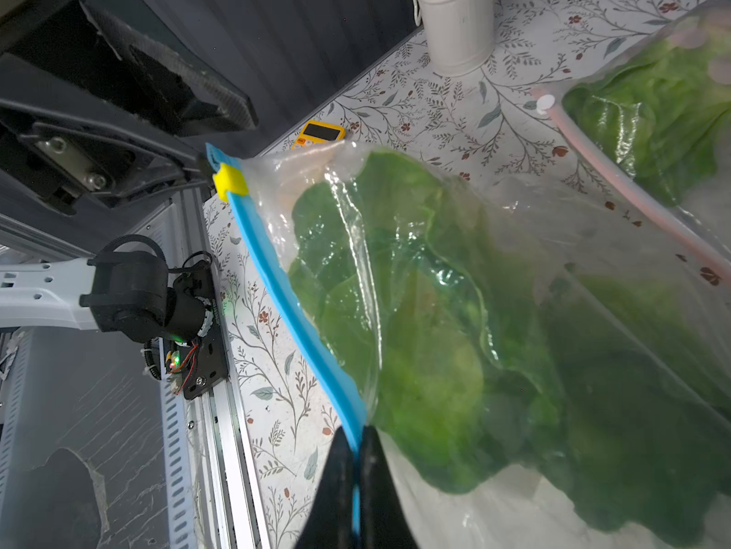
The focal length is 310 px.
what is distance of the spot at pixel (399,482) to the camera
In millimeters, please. ~120 millimeters
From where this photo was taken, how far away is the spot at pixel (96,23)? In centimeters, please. ~13 centimeters
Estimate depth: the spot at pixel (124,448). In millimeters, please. ~431 millimeters
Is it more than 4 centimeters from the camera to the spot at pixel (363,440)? yes
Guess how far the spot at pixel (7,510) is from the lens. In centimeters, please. ~47 centimeters
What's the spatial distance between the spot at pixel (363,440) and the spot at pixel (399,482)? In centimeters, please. ~5 centimeters
